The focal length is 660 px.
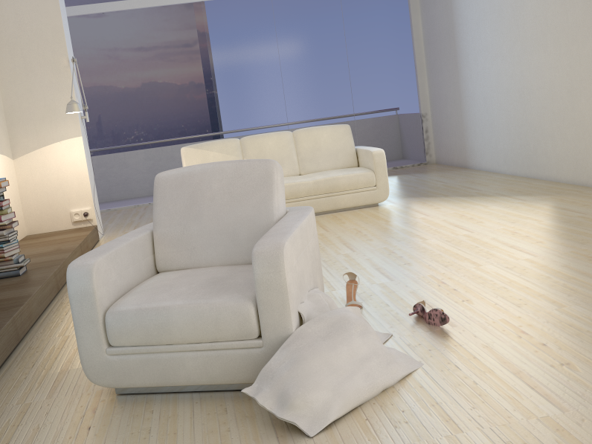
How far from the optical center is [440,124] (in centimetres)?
951

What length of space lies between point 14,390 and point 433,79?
7.86 m

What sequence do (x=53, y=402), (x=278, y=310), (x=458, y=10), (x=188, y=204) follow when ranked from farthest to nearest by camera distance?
1. (x=458, y=10)
2. (x=188, y=204)
3. (x=53, y=402)
4. (x=278, y=310)

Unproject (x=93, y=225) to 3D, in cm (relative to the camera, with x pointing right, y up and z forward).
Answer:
(-210, -4, 677)

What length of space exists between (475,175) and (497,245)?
12.2 feet

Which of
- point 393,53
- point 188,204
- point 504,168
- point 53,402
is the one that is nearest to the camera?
point 53,402

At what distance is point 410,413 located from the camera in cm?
225

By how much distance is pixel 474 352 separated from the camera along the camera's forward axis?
2.70m

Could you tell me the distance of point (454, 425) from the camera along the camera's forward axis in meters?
2.14

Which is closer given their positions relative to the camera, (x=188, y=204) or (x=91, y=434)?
(x=91, y=434)

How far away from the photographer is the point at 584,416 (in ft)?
6.89

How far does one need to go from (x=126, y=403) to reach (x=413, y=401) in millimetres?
1123

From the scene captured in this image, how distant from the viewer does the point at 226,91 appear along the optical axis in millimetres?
9351

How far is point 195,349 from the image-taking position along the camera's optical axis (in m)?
2.58

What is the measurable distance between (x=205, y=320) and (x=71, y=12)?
24.9ft

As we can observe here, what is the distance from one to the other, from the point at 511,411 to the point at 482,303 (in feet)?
3.78

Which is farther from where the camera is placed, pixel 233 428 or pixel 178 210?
pixel 178 210

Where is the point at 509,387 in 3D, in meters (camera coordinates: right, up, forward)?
(0.75, -0.58, 2.36)

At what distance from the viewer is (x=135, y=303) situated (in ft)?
8.69

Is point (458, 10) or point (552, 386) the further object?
point (458, 10)

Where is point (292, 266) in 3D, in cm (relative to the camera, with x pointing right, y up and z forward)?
(-1, -17, 257)

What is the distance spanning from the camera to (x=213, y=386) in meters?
2.63

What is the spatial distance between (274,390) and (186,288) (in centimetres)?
64
